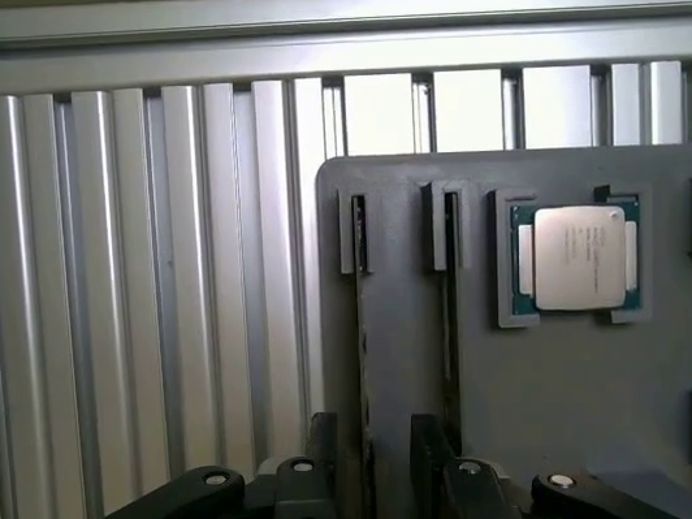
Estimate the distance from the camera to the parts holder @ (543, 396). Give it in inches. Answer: 8.8 inches
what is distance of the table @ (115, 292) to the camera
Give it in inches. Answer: 9.0 inches
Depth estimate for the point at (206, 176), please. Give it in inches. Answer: 9.1 inches
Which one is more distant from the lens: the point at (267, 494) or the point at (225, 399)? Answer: the point at (225, 399)
